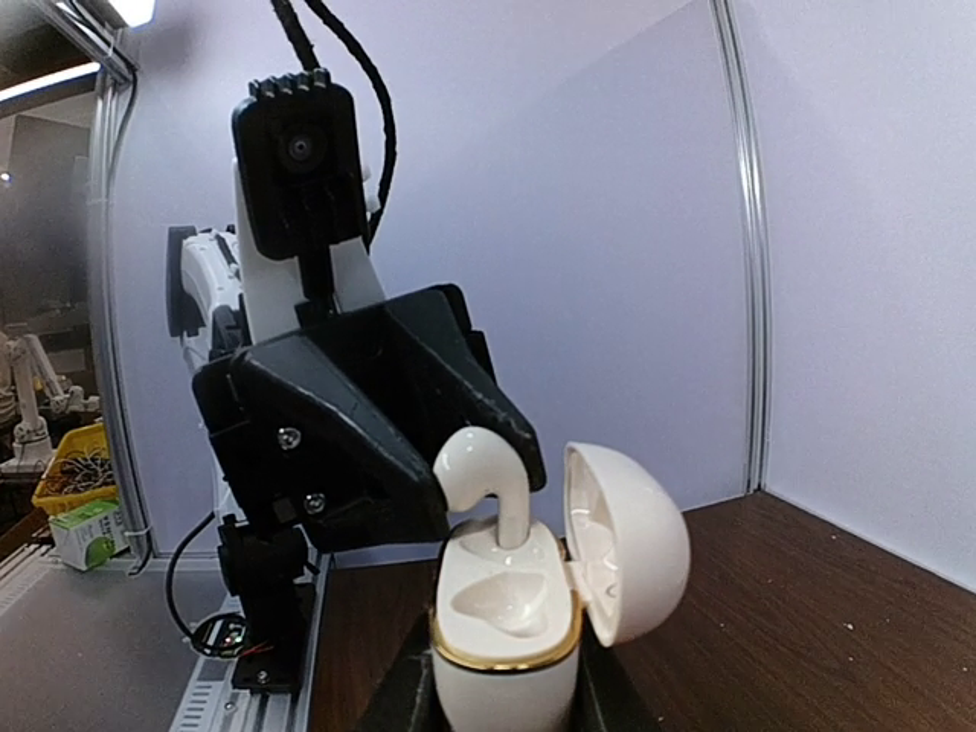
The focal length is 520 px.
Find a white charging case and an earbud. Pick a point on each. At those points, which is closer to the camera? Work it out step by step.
White charging case: pixel (507, 618), depth ≈ 6.9 cm
Earbud: pixel (476, 465), depth ≈ 9.0 cm
Compare the depths: 6.9 < 9.0
Closer to the camera: white charging case
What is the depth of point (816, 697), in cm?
32.0
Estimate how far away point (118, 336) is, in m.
0.593
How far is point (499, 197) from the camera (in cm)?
69.6
